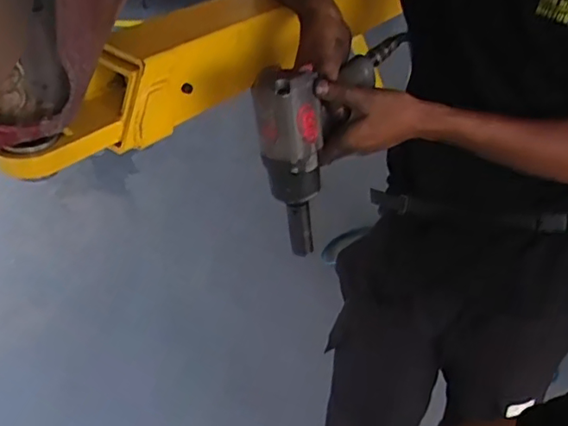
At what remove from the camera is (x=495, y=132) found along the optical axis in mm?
659

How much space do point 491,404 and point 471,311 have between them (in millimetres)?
303

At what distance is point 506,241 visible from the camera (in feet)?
2.465

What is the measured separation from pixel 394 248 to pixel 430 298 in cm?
8.7

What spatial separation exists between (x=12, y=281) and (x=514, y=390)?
1.664m

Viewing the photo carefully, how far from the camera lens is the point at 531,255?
0.756 metres

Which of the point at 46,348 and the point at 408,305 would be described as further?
the point at 46,348

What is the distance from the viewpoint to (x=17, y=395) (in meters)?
1.964

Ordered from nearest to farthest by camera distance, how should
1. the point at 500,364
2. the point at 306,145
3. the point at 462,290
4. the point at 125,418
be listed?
the point at 306,145 → the point at 462,290 → the point at 500,364 → the point at 125,418

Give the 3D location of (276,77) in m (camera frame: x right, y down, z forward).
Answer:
(-0.008, -0.151, 0.636)

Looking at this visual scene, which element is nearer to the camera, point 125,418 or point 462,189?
point 462,189

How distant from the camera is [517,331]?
0.819 meters

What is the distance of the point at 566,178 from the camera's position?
69.1cm

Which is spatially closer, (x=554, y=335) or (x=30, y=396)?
(x=554, y=335)

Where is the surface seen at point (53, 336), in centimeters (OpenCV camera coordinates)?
(-82.7, 44.5, 206.2)

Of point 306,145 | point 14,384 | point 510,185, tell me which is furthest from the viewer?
point 14,384

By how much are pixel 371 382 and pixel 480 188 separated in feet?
1.616

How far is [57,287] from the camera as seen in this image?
2.105 meters

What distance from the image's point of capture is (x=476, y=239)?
30.08 inches

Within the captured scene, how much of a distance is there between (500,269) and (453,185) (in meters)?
0.131

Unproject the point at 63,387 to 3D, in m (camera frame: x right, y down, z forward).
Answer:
(-0.810, 0.642, 2.104)

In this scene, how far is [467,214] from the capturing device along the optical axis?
783 millimetres

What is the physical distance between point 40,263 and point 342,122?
1.764 m
